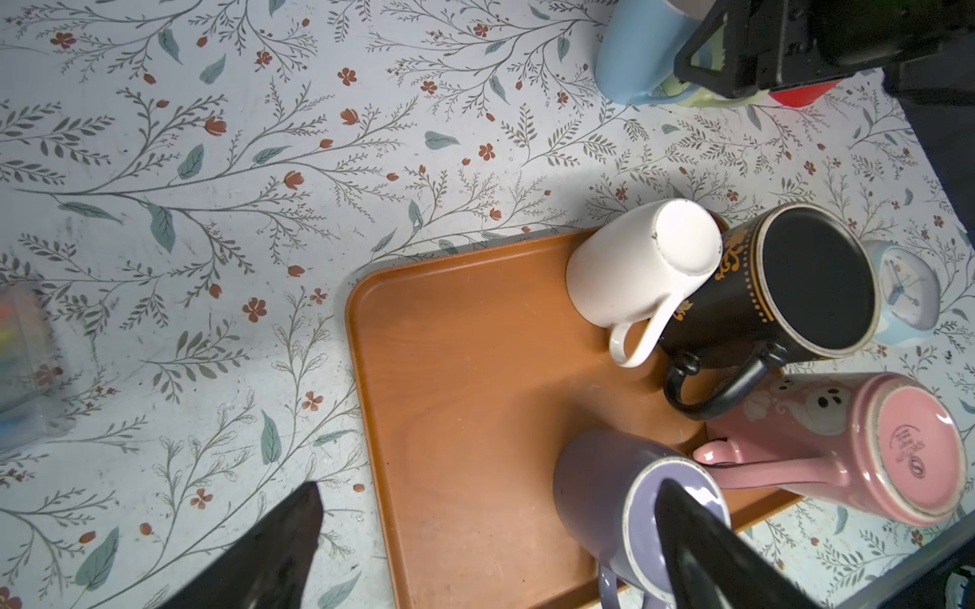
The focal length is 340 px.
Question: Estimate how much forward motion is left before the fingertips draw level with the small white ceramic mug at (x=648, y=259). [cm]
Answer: 15.0

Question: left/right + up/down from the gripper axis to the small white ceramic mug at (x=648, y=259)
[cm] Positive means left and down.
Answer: [-10.8, -1.3]

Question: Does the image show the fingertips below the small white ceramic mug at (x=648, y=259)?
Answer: yes

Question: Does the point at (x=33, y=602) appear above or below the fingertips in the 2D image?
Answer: below

